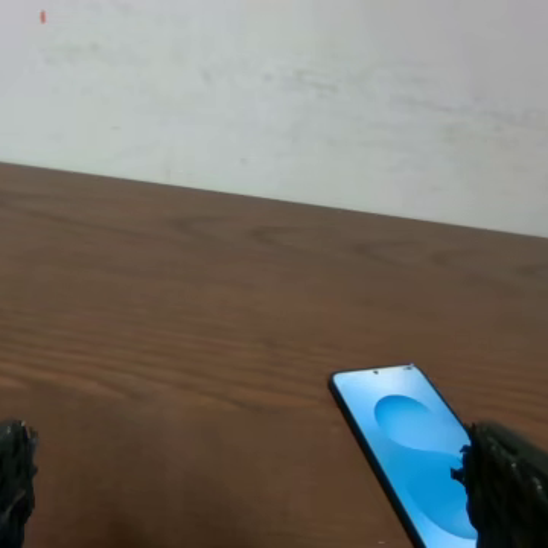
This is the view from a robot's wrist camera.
How far is the phone @ x=407, y=426 laterally from where the fingertips are, in millimetres? Just the number. Positive means right.
+103

What's the forward offset of the phone @ x=407, y=426 from the fingertips along the tool axis, in millimetres? Just the number.
172

